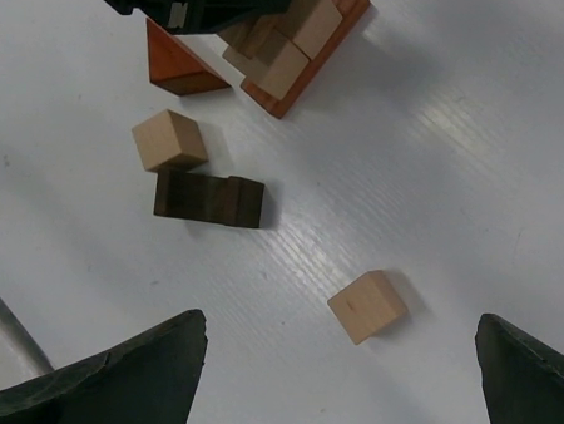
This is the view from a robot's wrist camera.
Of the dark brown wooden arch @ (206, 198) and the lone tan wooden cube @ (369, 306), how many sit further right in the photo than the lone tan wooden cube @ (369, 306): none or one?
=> none
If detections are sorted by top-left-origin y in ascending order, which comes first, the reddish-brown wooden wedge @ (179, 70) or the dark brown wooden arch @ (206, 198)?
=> the reddish-brown wooden wedge
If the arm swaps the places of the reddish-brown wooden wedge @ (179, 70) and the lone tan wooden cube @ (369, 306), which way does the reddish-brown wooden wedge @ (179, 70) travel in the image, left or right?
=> right
